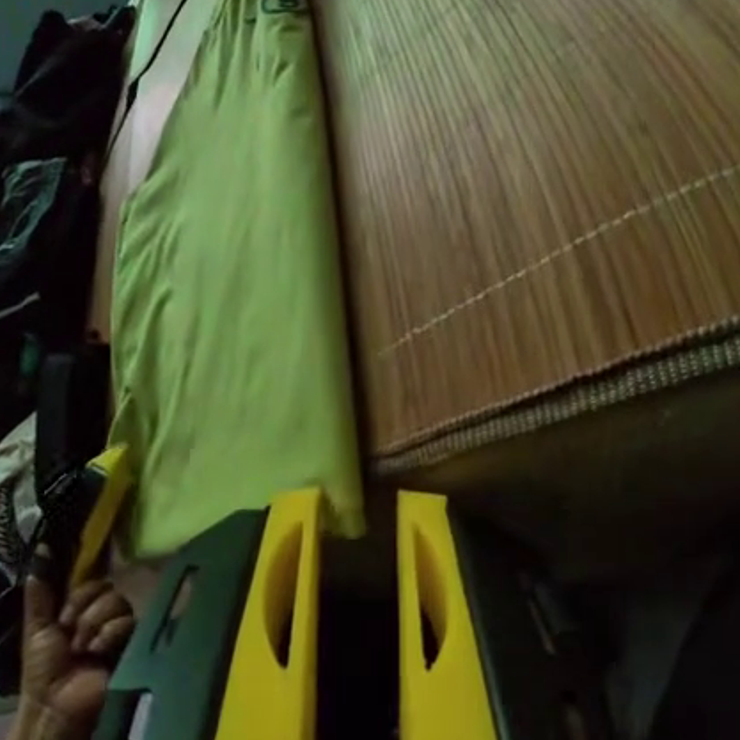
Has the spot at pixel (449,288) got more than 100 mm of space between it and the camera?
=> Yep
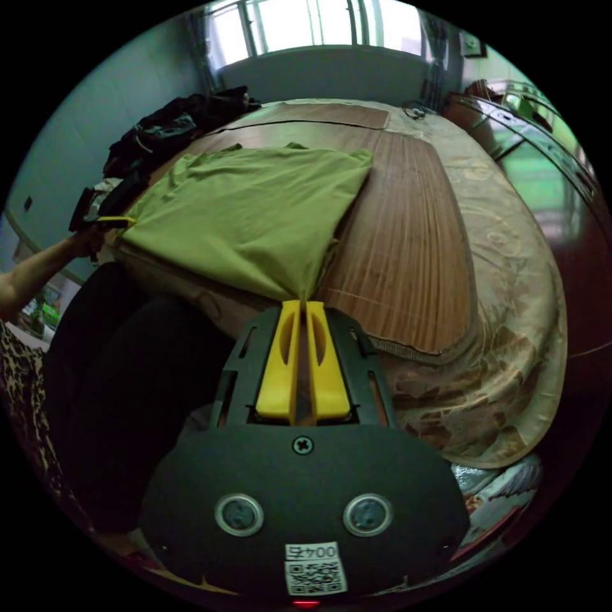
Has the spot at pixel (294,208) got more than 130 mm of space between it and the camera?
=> Yep
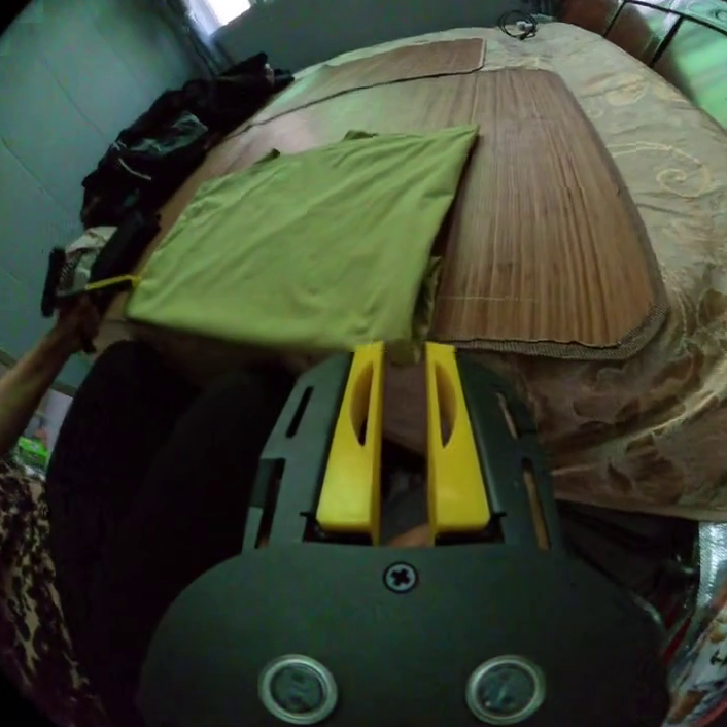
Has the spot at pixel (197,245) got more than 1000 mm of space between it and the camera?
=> Nope
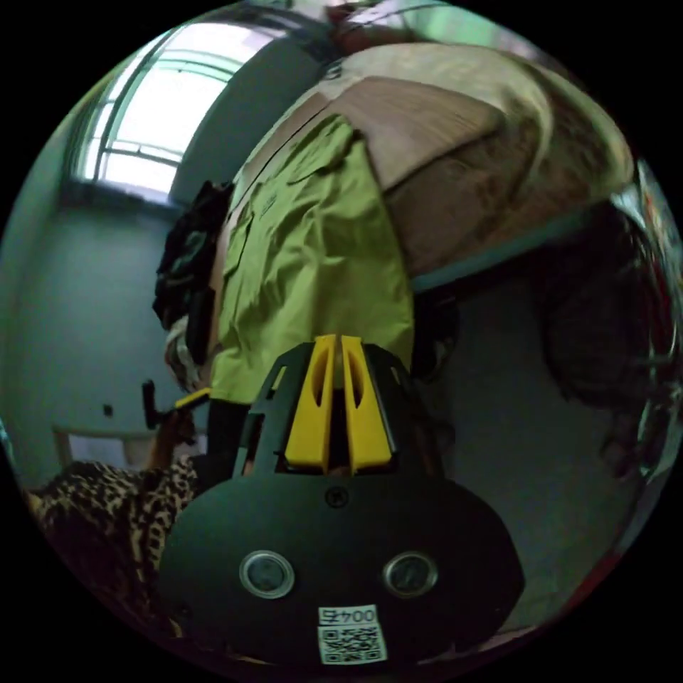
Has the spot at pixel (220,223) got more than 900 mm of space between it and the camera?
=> Yep
